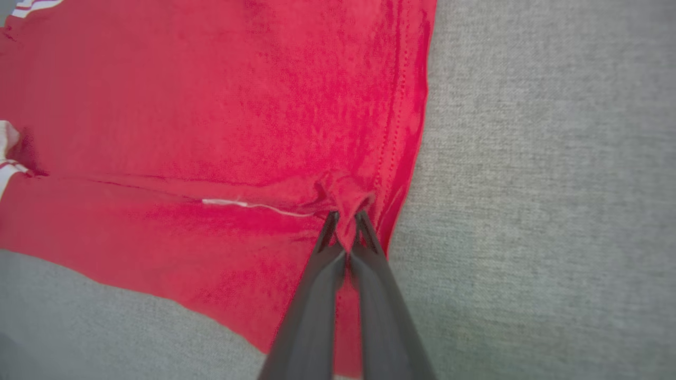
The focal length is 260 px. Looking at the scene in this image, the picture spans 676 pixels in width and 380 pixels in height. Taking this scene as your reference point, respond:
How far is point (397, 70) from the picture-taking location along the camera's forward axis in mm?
114

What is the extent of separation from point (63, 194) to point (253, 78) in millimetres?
174

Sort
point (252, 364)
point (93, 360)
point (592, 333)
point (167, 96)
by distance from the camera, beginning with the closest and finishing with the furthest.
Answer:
point (592, 333)
point (252, 364)
point (167, 96)
point (93, 360)

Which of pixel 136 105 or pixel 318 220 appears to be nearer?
pixel 318 220

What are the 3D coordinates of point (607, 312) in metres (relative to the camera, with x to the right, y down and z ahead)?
(0.099, 0.045, 0.089)

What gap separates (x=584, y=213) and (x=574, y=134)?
3.0cm

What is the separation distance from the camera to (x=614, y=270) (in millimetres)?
89

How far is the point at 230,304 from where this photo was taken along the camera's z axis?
13.7 centimetres

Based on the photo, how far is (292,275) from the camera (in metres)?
0.125

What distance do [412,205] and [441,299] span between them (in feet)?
0.133

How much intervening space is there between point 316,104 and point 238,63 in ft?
0.183

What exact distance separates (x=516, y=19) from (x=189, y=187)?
0.592ft

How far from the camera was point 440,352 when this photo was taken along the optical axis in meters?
0.106

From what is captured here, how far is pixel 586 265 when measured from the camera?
0.092 meters

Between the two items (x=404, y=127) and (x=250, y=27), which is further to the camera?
(x=250, y=27)

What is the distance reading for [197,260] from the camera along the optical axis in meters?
0.144

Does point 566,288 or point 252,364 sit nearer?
point 566,288

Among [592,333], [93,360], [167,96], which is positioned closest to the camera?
[592,333]

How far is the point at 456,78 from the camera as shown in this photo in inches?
4.38

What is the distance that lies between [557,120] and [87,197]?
0.893 feet

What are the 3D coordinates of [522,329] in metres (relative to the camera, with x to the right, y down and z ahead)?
(0.072, 0.054, 0.098)

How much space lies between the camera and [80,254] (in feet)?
0.577

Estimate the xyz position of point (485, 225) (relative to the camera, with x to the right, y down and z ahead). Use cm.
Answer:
(5.9, 1.5, 10.3)
